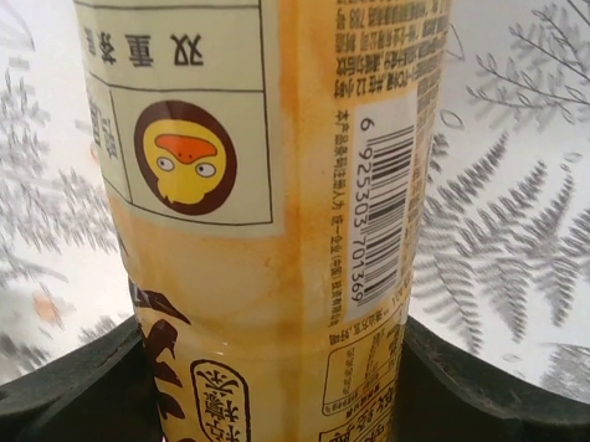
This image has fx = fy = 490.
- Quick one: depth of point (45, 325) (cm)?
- 24.0 cm
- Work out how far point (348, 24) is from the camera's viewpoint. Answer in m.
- 0.067 m
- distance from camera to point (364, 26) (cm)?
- 6.8 cm
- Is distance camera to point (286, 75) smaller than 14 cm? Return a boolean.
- true
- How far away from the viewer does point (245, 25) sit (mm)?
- 64 mm
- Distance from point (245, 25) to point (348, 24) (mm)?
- 14 mm
